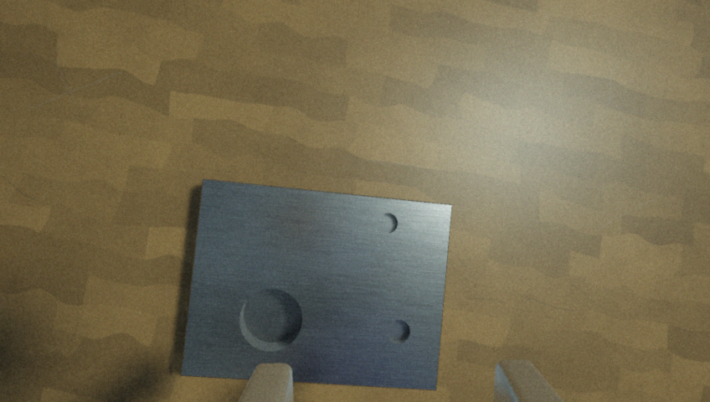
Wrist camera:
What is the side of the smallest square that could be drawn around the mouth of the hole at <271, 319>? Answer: 2.8 cm
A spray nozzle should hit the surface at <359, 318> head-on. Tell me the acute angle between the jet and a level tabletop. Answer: 90°
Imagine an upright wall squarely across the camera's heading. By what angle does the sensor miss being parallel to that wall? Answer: 83°
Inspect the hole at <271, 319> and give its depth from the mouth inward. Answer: 1.5 cm
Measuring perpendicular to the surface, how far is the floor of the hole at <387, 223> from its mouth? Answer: 0.3 cm
